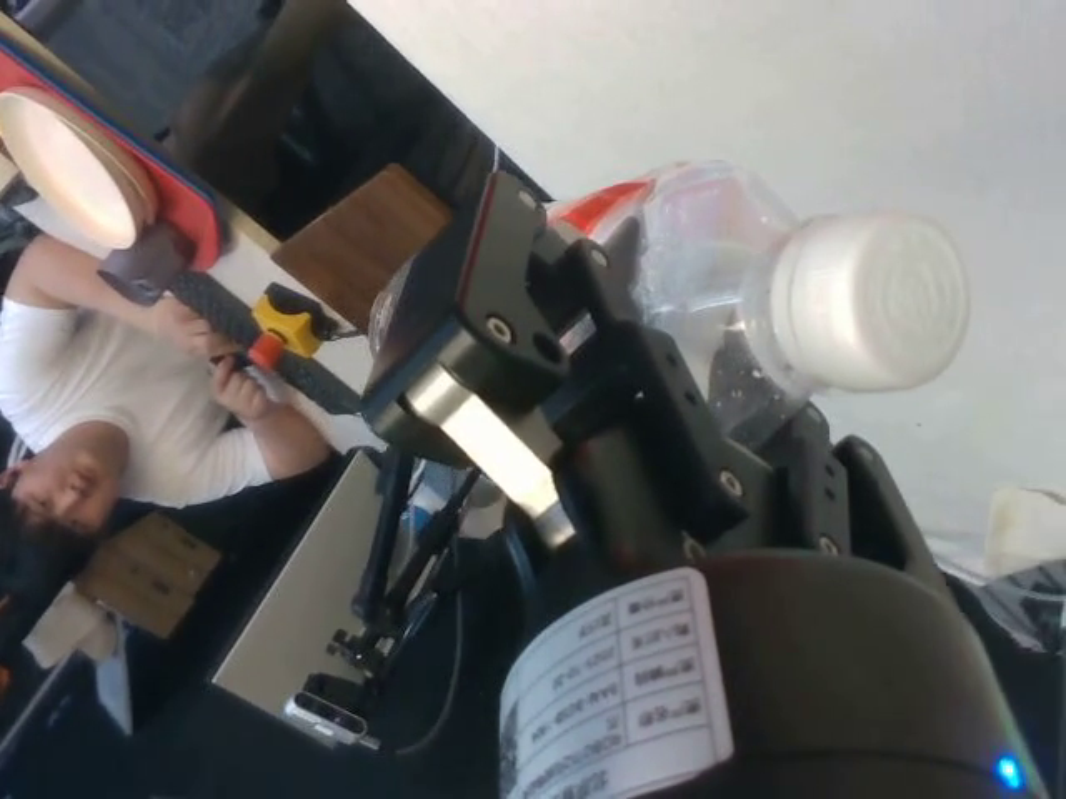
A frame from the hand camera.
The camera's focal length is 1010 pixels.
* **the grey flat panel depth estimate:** 56 inches
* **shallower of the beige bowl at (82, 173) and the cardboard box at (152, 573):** The beige bowl
